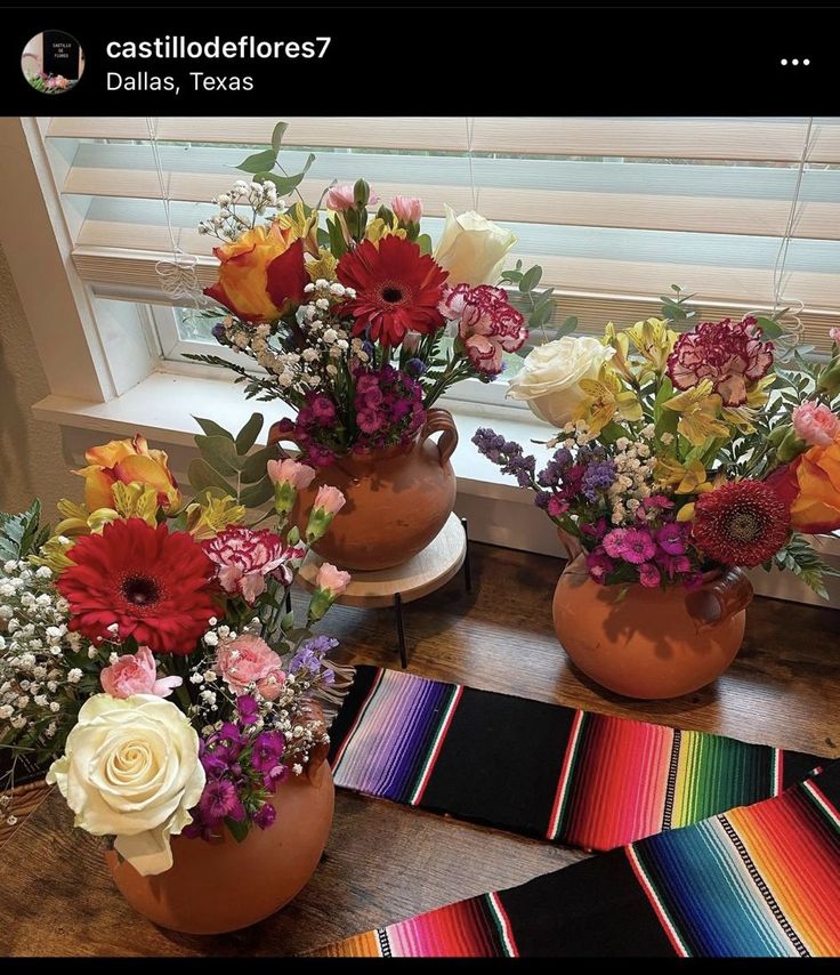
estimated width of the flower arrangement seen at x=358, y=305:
0.248 m
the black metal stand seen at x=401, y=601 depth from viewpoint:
1.090 m
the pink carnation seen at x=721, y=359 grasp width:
0.071 m
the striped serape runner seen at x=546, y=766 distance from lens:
0.996 m
